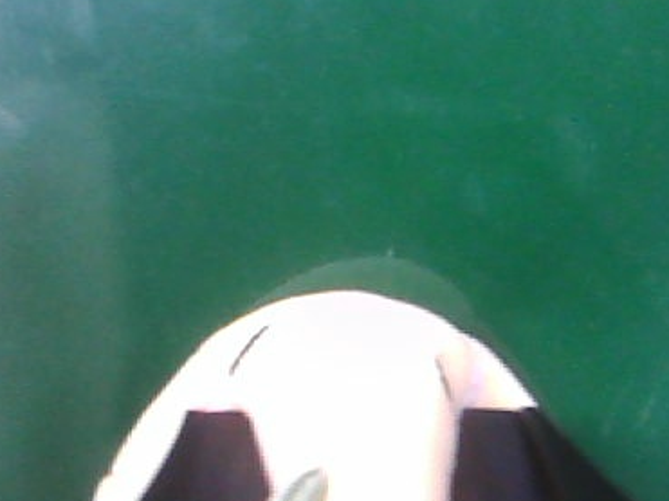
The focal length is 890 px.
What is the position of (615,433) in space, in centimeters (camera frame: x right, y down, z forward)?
(4.9, 3.2, 15.5)

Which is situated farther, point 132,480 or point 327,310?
point 132,480

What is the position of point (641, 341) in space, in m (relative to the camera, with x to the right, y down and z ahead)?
(0.051, 0.015, 0.147)

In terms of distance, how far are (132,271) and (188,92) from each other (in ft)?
0.100

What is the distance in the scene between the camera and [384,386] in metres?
0.114

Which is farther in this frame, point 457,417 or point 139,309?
point 139,309

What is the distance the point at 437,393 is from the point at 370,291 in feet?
0.086

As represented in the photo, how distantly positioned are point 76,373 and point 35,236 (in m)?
0.024

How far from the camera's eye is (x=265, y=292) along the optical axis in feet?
0.465

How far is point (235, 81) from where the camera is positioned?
5.69 inches

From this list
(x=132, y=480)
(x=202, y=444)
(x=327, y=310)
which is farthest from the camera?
(x=132, y=480)

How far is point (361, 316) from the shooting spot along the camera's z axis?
127 mm

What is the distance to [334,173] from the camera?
0.143m

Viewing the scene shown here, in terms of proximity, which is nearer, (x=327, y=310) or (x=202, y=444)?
(x=202, y=444)

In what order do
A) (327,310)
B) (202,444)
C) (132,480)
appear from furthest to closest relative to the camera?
(132,480) > (327,310) > (202,444)

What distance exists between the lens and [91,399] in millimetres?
151

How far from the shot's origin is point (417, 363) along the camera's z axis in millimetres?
121

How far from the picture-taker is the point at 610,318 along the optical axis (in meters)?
0.144

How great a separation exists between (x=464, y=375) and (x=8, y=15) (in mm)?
95

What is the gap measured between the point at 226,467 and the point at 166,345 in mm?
48

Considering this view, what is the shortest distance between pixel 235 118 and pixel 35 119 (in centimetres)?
3.5

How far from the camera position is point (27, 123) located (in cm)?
15.2

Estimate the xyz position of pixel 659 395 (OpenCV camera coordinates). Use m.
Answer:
(0.056, 0.025, 0.153)
